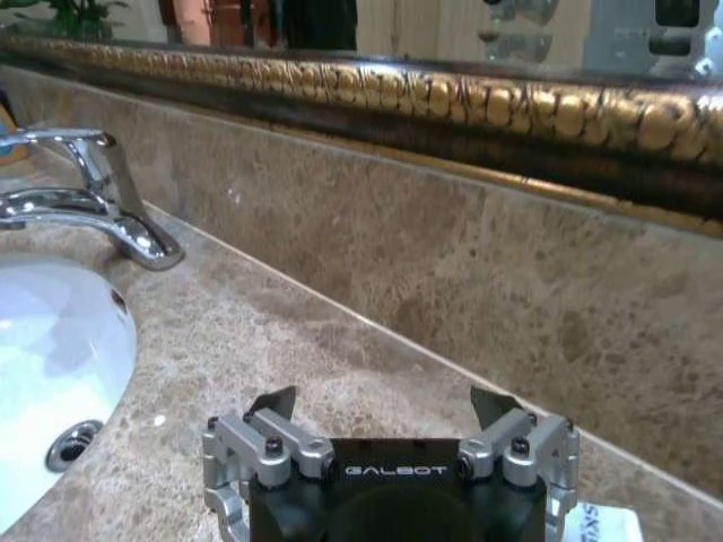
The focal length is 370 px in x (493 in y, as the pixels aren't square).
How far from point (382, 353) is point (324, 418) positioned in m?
0.074

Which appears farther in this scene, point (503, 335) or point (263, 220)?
point (263, 220)

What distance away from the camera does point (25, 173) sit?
2.353 ft

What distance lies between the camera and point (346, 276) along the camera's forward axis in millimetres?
368

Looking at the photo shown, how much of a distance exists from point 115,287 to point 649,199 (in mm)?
511

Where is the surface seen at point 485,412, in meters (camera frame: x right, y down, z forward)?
(0.055, 0.045, 0.166)

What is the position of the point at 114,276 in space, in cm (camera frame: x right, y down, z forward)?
(-30.9, -0.4, 45.1)

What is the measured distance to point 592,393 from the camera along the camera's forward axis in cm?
25.4

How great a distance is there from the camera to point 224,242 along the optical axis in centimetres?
49.1

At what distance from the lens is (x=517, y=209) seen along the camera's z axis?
0.812ft

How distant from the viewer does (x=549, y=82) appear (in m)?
0.206

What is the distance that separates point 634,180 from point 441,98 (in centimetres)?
11.7

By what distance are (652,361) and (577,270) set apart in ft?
0.195

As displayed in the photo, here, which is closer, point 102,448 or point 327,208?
point 102,448

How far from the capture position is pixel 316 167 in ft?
1.145

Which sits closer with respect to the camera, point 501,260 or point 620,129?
point 620,129

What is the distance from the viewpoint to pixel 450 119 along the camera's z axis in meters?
0.245

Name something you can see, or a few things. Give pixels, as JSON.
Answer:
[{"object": "small white packet", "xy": [601, 526]}]
